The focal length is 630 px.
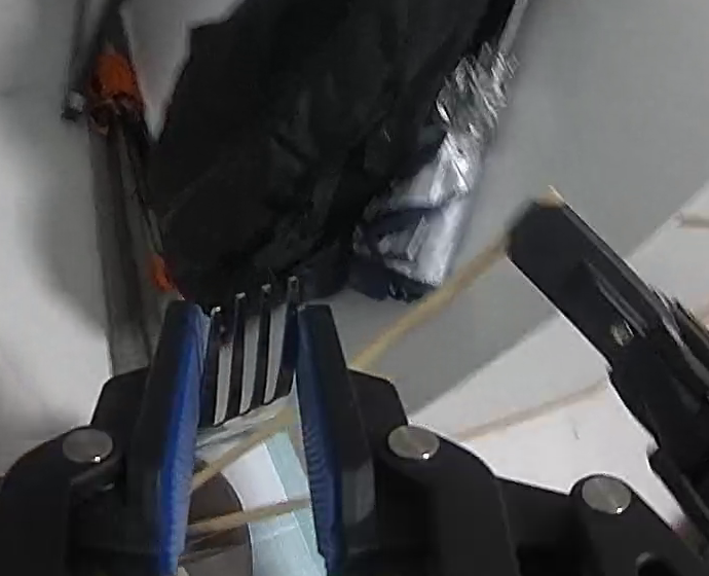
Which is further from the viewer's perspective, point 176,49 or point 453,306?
point 176,49

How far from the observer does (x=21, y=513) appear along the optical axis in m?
0.061

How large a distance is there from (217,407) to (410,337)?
494 millimetres

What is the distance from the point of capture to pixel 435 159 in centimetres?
47.5

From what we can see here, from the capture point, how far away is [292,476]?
1.436 ft

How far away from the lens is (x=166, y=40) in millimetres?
1004

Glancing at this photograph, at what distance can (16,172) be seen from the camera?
3.002 feet

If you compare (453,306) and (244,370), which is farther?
(453,306)

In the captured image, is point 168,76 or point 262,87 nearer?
point 262,87

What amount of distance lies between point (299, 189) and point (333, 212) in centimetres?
4.1

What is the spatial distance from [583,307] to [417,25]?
326 millimetres

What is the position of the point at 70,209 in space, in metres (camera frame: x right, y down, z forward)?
(-0.456, -0.118, 0.944)

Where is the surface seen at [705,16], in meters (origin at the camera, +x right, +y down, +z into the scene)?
(0.249, -0.167, 0.357)

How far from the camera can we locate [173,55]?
0.981 meters

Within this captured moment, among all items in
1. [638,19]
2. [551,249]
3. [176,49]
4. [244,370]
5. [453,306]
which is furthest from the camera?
[176,49]

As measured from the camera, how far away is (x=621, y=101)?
419 mm

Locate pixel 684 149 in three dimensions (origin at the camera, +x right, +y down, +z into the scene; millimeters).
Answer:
(231, -82, 387)

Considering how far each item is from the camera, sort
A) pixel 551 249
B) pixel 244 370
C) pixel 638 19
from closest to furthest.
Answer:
pixel 244 370
pixel 551 249
pixel 638 19

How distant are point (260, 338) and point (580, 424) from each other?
1.502 m

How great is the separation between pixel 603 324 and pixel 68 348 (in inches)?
32.47

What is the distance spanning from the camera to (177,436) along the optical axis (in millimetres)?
79

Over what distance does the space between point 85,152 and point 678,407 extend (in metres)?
1.089

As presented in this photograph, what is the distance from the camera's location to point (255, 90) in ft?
1.744
